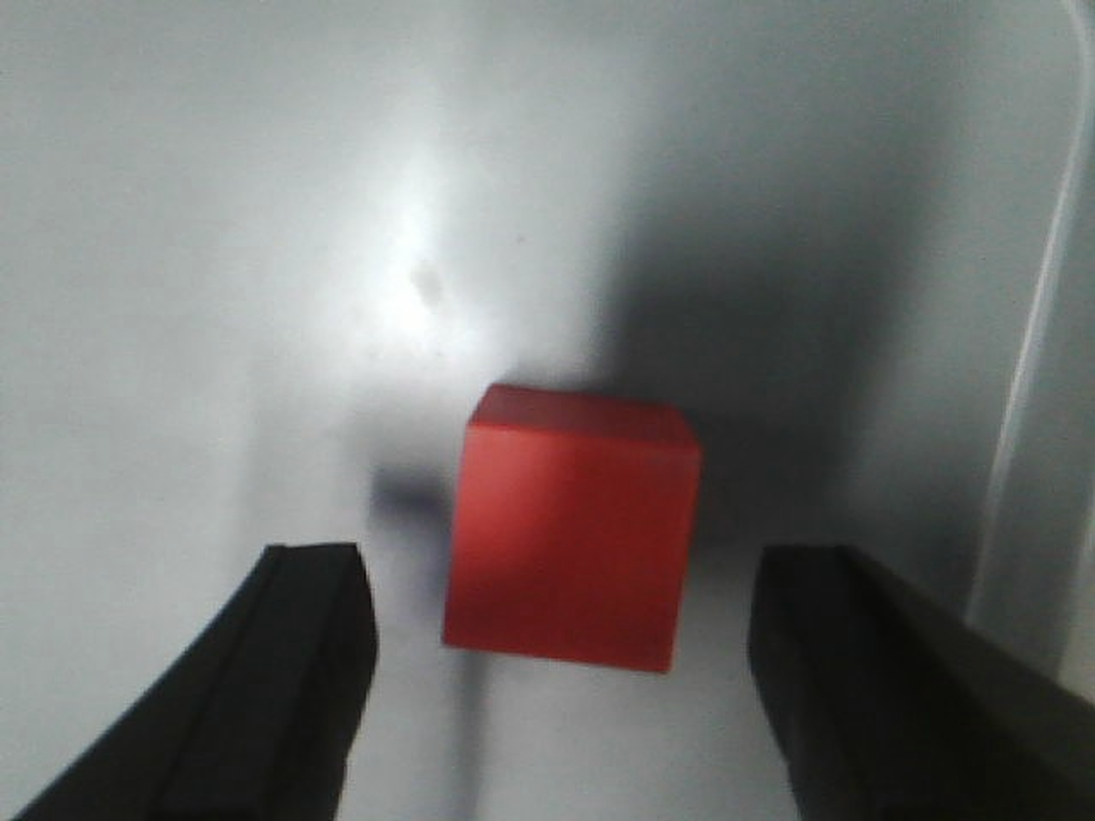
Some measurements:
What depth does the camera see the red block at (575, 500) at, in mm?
Depth: 119 millimetres.
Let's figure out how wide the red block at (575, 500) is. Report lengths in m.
Around 0.033 metres, I'd say.
